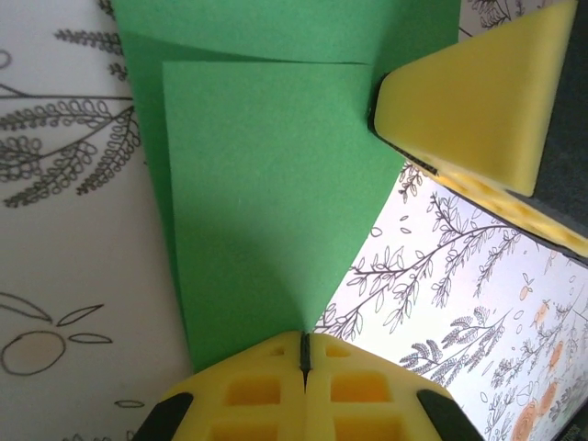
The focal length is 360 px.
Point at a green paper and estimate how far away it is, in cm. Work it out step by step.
Pixel: (282, 175)
Endpoints: (278, 62), (299, 329)
Span in pixels = √((299 − 278)² + (329 − 62)²) = 268 px
Physical span ≈ 6.3 cm
Depth = focal length × physical span ÷ span in pixels = 360 × 6.3 ÷ 268 = 8.5 cm
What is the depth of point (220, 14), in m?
0.064
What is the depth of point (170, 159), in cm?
6.4
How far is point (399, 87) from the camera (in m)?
0.084
